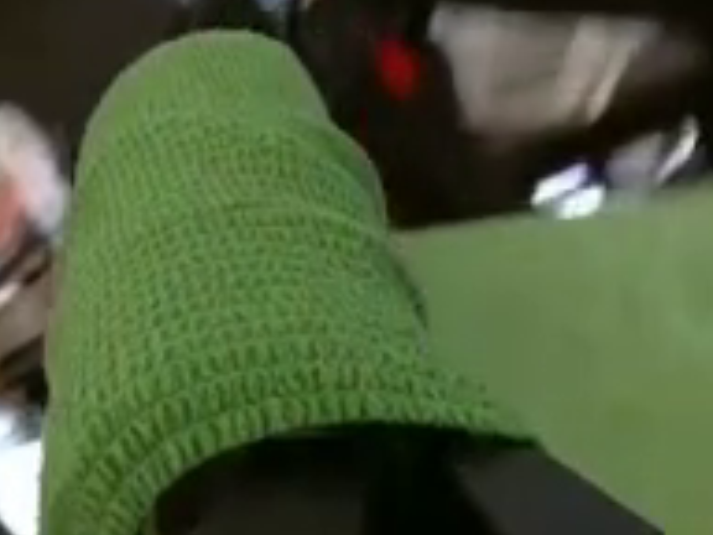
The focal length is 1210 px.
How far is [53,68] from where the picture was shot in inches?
137.64

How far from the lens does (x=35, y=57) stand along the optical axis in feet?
11.475

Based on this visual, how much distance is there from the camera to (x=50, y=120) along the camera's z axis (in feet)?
11.681

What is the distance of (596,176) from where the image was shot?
36.47 inches

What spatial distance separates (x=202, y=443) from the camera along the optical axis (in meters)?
0.092

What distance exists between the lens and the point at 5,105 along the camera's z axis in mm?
3583

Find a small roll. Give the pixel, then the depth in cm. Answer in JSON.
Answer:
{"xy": [217, 291], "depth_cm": 10.3}

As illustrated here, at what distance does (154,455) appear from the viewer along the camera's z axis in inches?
3.66
